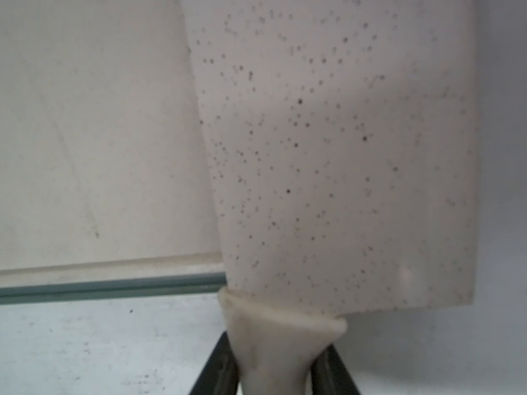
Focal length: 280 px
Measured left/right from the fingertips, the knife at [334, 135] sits 16 mm to the right.
